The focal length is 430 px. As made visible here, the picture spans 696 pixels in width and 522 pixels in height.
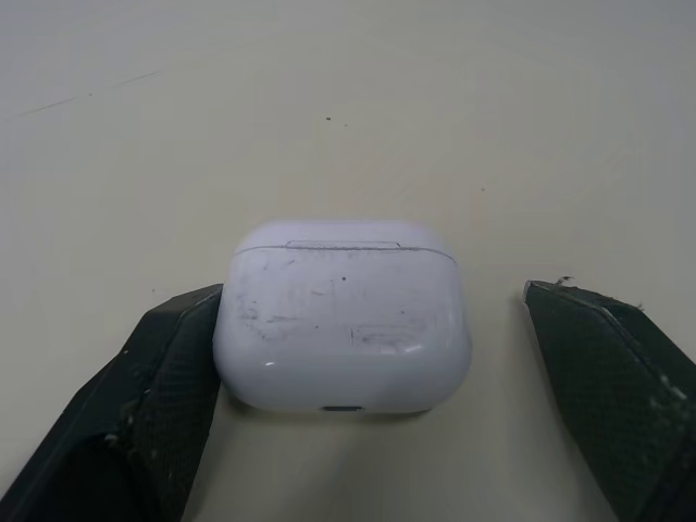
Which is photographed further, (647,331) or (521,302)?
(521,302)

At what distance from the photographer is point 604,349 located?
2.72 inches

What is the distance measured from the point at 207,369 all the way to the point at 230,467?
2.4 cm

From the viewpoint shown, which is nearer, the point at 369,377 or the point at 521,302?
the point at 369,377

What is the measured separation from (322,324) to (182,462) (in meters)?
0.03

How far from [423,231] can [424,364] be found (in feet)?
0.10

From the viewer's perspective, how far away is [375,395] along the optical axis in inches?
3.04

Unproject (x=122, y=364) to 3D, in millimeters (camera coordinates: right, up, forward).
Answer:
(-33, -15, 63)

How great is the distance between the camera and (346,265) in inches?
3.32

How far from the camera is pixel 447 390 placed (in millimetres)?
80

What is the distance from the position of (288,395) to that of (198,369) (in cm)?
1.6

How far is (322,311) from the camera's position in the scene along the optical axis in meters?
0.08

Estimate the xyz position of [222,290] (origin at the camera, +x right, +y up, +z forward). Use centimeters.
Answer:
(-2.5, -0.6, 8.7)

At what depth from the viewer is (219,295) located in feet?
0.28

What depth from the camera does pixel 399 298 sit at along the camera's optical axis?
0.265ft

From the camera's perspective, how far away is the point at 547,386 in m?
0.09
